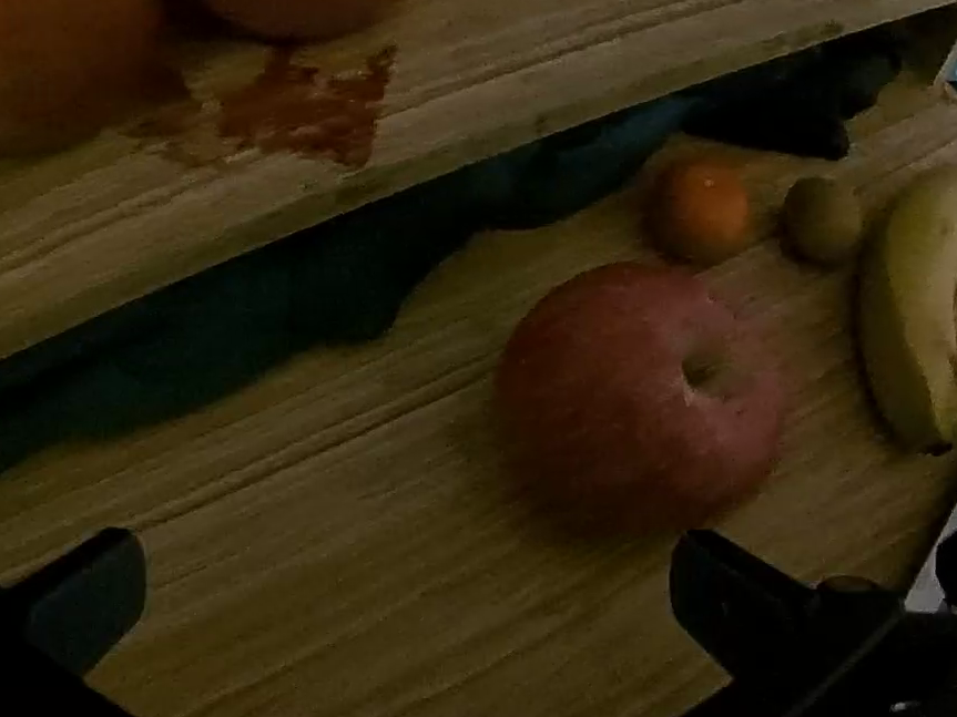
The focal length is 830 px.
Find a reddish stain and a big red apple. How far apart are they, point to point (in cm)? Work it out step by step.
Reddish stain: at (307, 109), depth ≈ 19.1 cm
Big red apple: at (639, 397), depth ≈ 17.1 cm
Gap in the image plane ≈ 10.0 cm
Depth gap = 19.1 − 17.1 = 2.0 cm
Straight-line distance = √(gap in the image plane² + depth gap²) = √(10.0² + 2.0²) = 10.2 cm
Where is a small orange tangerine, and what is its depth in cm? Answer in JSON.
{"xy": [700, 210], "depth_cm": 23.4}
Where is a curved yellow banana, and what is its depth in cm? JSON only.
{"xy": [923, 300], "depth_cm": 21.2}
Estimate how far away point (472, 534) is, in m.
0.210
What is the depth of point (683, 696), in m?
0.188
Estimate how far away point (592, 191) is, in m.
0.250
